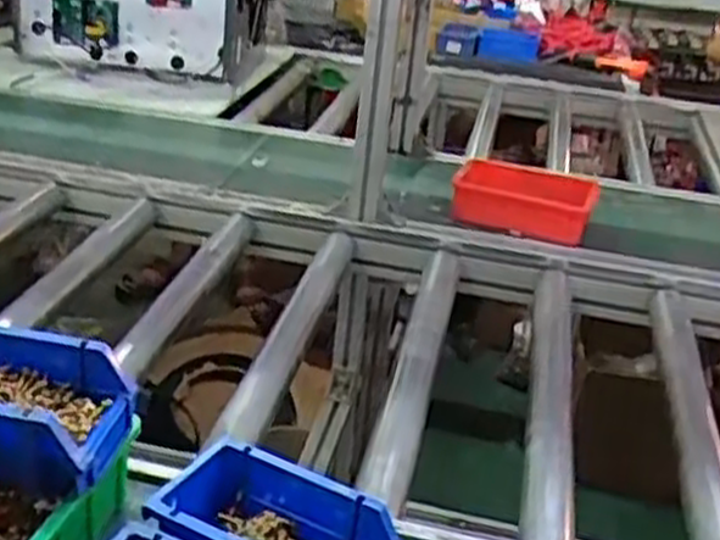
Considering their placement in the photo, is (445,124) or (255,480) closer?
(255,480)

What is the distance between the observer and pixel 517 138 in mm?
2204

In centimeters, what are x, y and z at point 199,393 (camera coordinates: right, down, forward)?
(-32.7, 25.0, 194.6)

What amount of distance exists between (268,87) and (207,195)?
544mm

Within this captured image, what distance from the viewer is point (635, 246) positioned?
1.370 meters

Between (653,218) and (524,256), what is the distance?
0.247 m

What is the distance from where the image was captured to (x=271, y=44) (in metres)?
1.944

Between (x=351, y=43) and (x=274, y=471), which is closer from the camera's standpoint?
(x=274, y=471)

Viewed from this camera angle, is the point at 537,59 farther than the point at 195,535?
Yes

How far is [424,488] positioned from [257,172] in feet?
2.698

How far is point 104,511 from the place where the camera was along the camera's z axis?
2.342 ft

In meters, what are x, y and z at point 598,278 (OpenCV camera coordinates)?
(0.322, 0.011, 1.315)

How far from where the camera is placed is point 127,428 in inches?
27.94

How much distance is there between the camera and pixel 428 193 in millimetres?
1429

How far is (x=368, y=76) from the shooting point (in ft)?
4.236

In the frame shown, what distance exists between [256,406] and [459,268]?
410mm

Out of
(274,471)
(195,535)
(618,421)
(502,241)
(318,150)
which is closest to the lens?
(195,535)

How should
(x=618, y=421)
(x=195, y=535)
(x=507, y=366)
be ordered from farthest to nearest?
1. (x=507, y=366)
2. (x=618, y=421)
3. (x=195, y=535)

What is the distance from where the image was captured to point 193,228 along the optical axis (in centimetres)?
135.3

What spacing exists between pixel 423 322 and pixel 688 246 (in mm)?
468

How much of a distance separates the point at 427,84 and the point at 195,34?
503 millimetres

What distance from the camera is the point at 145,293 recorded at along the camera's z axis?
237.9cm

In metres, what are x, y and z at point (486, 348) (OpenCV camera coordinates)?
(0.323, 0.199, 2.474)
